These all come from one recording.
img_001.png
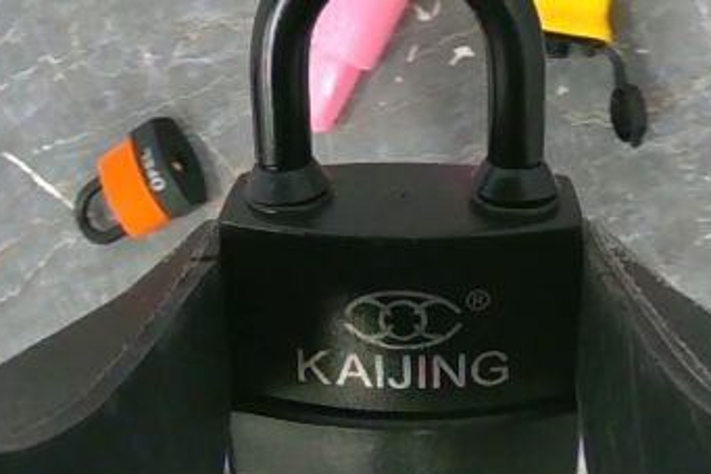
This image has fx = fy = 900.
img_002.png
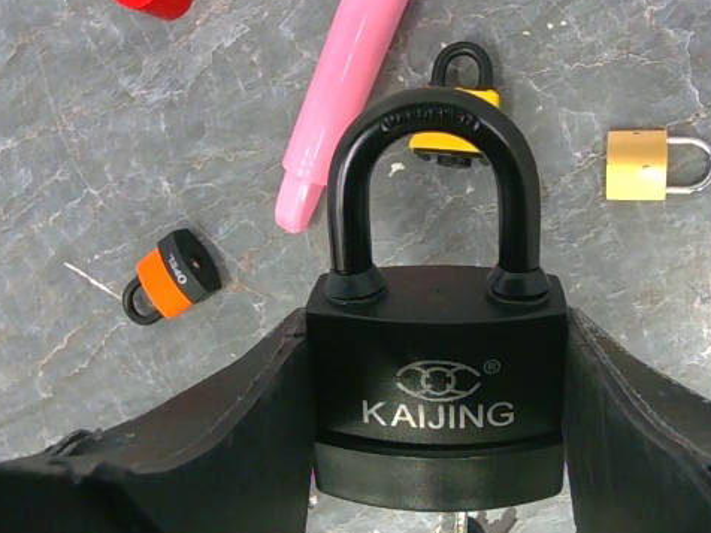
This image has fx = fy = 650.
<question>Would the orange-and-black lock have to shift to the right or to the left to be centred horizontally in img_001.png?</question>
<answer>right</answer>
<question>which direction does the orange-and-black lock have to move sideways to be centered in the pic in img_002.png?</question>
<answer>right</answer>
